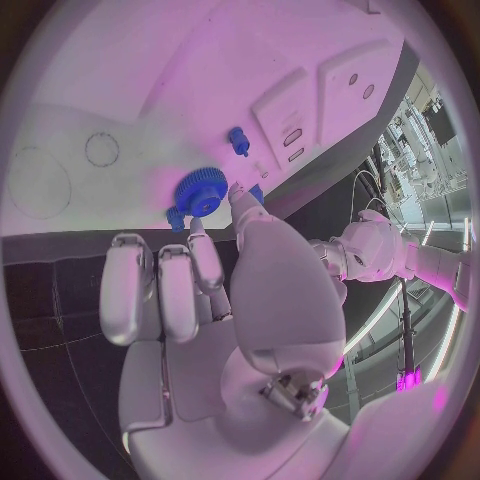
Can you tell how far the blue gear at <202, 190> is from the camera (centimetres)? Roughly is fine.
13 centimetres
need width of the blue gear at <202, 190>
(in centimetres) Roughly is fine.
6 centimetres
